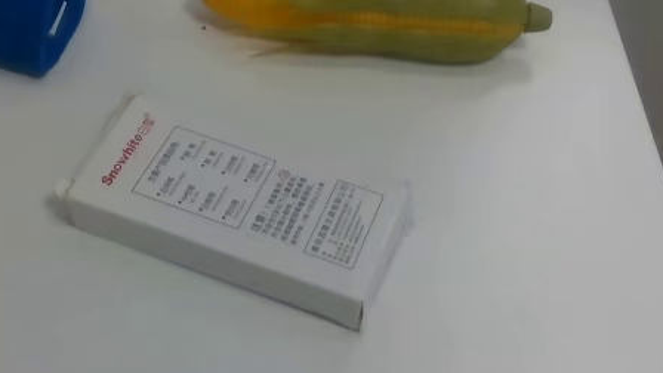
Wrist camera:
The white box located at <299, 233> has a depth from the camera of 41.9 centimetres.
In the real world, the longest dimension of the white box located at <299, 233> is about 15.5 centimetres.
